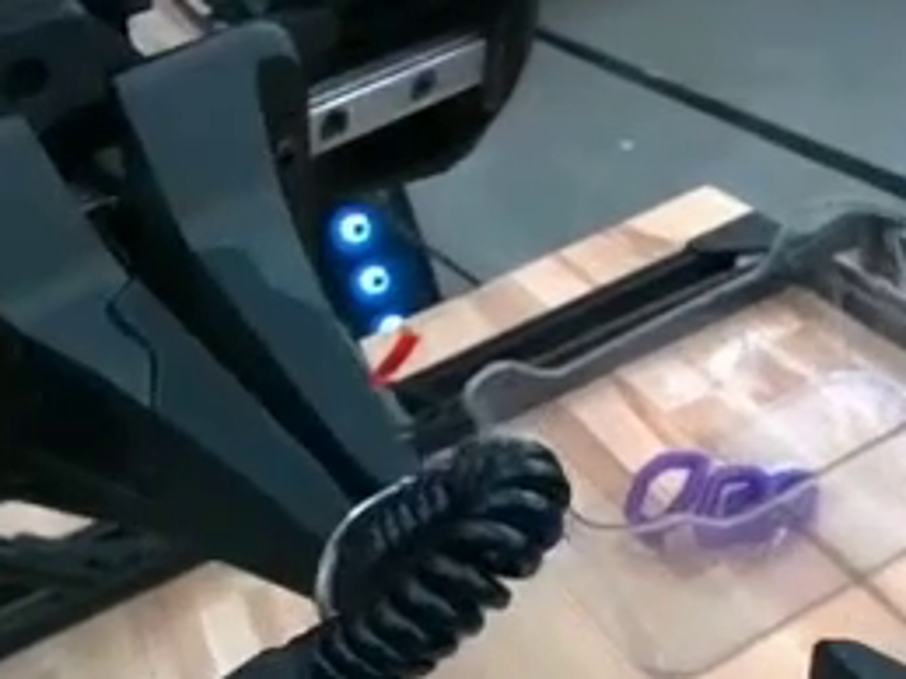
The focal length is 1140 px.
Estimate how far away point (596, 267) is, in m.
0.869
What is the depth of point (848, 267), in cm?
74.1
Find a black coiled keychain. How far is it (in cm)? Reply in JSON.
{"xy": [453, 533], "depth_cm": 12.4}
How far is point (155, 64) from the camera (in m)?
0.150
